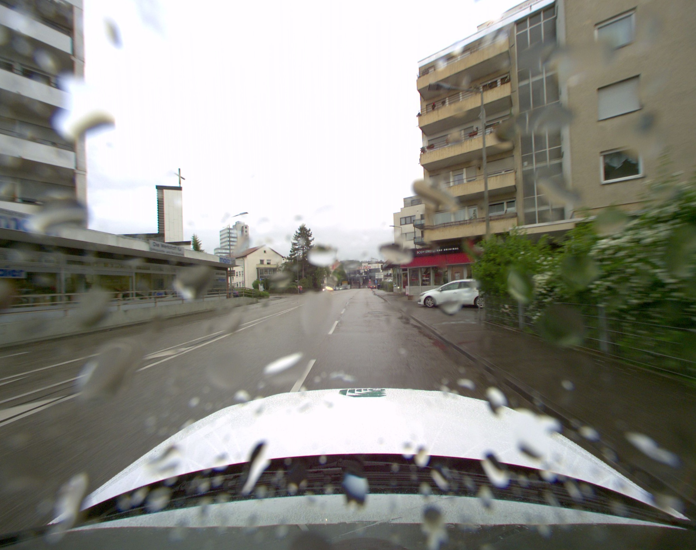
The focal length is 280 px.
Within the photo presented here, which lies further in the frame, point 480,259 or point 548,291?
point 480,259

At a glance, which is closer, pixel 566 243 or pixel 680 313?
pixel 680 313

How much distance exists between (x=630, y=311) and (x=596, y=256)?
969 millimetres

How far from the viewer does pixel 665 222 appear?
12.1 feet

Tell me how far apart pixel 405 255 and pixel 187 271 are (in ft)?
58.1

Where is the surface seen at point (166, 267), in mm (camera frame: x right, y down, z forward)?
(-12126, -482, 19484)

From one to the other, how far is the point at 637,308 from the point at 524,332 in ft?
9.74

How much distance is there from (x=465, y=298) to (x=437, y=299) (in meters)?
1.43

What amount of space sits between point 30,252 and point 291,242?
59.7 m

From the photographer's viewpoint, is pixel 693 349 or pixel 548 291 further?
pixel 548 291

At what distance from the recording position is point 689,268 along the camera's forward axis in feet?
10.8

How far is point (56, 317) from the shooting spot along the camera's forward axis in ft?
41.2

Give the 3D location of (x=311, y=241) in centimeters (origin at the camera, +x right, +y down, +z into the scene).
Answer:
(-887, -807, 7096)

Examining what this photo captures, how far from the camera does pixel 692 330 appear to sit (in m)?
3.37

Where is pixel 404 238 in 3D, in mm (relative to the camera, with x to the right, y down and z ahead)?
(10171, -6500, 50798)

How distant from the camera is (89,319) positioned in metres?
12.1

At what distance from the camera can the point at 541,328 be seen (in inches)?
260

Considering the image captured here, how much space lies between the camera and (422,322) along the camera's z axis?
32.3 feet

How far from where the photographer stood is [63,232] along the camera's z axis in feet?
37.7

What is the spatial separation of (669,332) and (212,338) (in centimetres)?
971

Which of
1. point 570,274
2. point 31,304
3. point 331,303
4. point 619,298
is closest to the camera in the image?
point 619,298

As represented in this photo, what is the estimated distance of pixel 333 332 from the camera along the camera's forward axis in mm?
9081

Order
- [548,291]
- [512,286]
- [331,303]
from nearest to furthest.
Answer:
1. [548,291]
2. [512,286]
3. [331,303]
